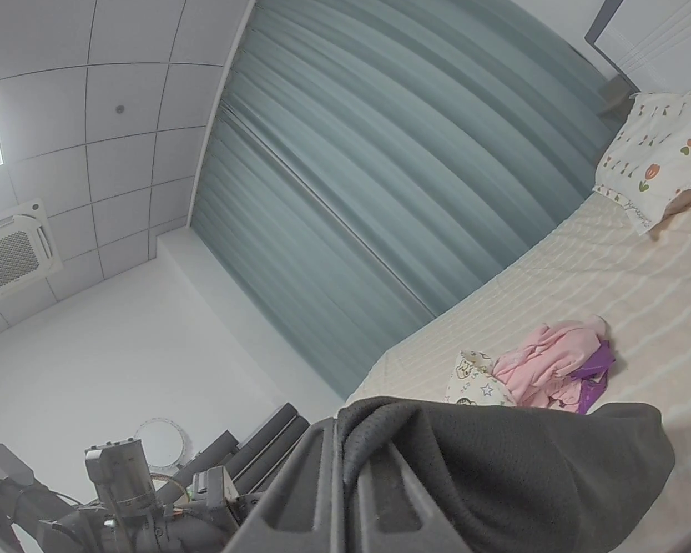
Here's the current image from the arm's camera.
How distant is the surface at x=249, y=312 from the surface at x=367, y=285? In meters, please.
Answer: roughly 1.533 meters
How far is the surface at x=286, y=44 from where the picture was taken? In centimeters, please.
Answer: roughly 168.4 centimeters
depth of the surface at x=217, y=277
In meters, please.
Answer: roughly 3.114 meters
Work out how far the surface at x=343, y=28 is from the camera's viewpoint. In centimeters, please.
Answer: roughly 145.2 centimeters
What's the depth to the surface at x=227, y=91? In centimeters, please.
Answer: roughly 214.2 centimeters
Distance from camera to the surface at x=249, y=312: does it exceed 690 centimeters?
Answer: no
